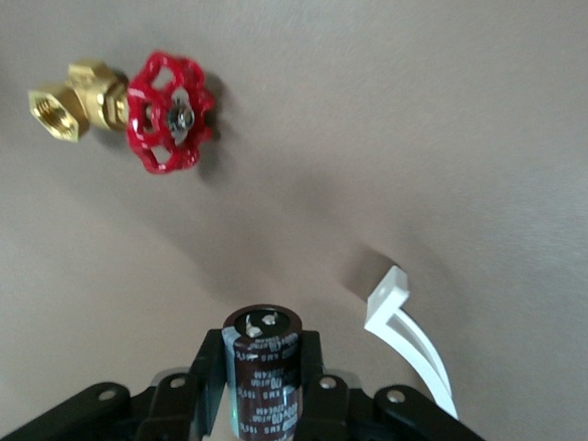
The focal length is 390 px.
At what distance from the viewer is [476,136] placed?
0.553ft

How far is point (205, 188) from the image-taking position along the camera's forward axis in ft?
0.660

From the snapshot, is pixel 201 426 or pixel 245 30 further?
pixel 245 30

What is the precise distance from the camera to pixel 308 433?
8.8cm

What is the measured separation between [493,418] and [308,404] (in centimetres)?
15.6

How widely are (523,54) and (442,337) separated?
134mm

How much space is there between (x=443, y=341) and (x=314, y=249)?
8.1 cm

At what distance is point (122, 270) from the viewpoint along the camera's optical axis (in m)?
0.228

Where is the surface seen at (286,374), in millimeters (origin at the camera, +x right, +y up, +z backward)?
(-3, -55, -140)

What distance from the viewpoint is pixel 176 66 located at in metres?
0.152

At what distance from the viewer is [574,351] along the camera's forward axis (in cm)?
18.8

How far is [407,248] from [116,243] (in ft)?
0.529

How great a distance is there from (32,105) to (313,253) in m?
0.146

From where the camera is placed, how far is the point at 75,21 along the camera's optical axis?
0.189 m

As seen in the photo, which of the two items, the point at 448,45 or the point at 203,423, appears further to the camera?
the point at 448,45

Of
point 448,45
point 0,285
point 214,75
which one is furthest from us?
point 0,285

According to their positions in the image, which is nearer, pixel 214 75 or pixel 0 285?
pixel 214 75

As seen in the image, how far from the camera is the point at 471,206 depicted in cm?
17.7

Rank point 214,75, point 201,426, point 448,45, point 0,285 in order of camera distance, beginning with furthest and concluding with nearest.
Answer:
point 0,285 > point 214,75 > point 448,45 > point 201,426

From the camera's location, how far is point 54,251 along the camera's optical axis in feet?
0.767

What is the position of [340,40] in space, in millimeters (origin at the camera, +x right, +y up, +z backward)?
(20, 78, -168)

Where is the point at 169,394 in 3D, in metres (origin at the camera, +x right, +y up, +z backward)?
(-0.036, -0.050, -0.111)

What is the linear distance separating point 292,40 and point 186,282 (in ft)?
0.457
